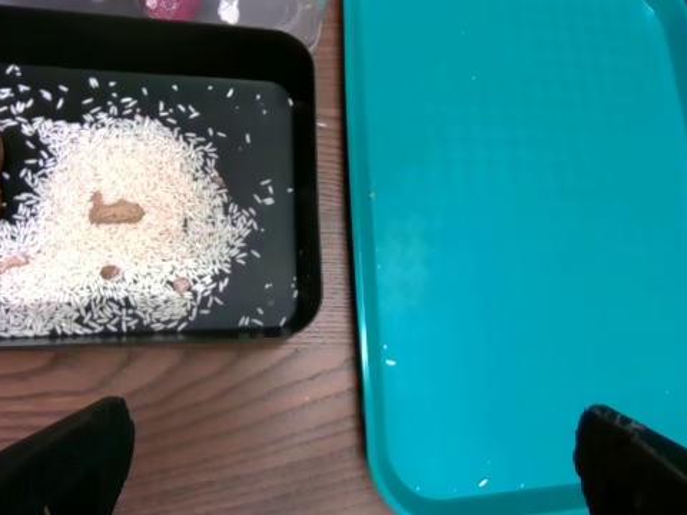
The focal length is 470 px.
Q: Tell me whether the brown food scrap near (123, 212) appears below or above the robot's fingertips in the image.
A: above
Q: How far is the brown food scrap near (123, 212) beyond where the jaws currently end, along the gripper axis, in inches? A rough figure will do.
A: 7
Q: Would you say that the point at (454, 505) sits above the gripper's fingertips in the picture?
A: no
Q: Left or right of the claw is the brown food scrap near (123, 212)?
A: left
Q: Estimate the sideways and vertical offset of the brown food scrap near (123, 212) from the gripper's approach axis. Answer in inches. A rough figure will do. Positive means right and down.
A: -5, 1
